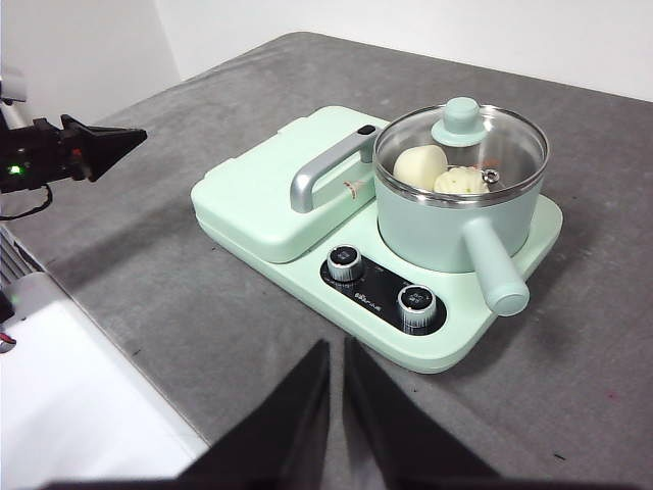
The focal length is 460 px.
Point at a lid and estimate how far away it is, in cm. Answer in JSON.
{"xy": [488, 138], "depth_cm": 44.0}
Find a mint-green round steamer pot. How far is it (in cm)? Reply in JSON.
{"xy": [441, 232], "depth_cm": 40.3}
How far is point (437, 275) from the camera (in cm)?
43.5
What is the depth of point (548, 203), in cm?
49.0
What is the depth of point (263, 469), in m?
0.068
